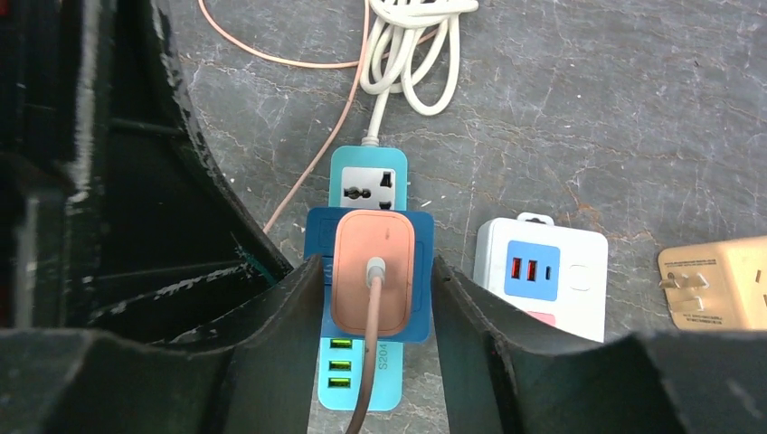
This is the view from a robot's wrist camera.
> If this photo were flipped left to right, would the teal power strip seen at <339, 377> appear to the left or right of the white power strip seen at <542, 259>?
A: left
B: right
B
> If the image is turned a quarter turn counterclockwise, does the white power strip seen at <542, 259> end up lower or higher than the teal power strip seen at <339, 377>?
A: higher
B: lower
A
